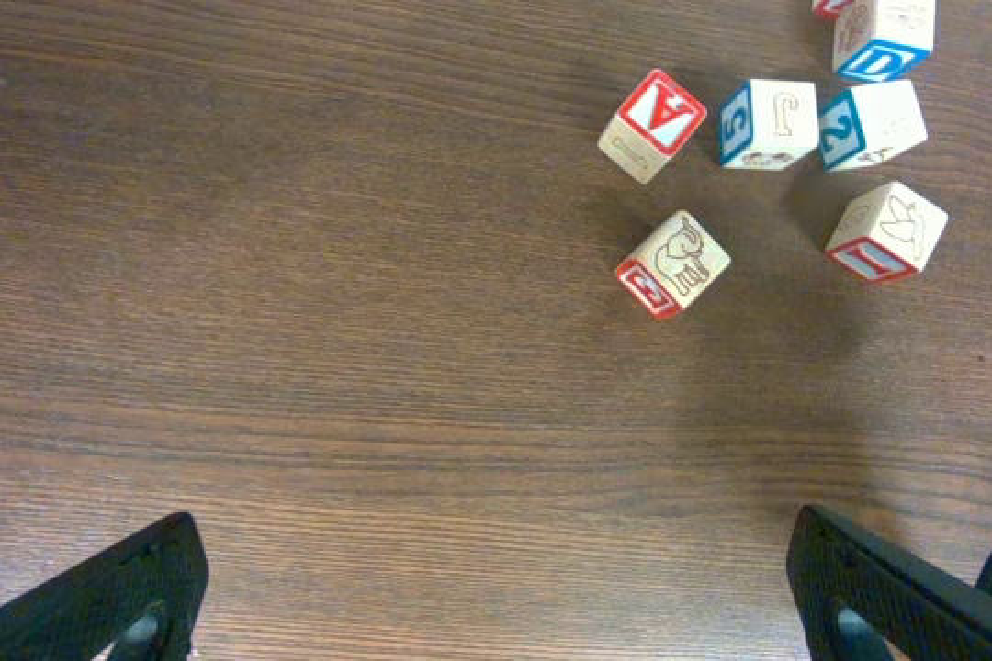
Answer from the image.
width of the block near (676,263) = 4.0 centimetres
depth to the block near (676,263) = 24.2 centimetres
